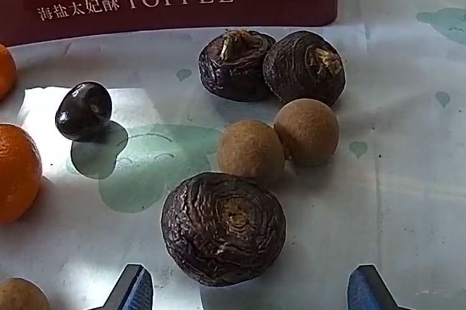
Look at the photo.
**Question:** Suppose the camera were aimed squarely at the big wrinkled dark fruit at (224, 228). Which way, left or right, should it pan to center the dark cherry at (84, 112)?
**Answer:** left

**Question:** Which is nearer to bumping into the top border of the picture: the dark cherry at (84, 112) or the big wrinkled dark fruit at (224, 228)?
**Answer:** the dark cherry

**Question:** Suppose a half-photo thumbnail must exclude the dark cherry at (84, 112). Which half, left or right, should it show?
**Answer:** right

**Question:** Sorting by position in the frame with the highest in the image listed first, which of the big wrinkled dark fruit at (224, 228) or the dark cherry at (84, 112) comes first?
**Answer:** the dark cherry

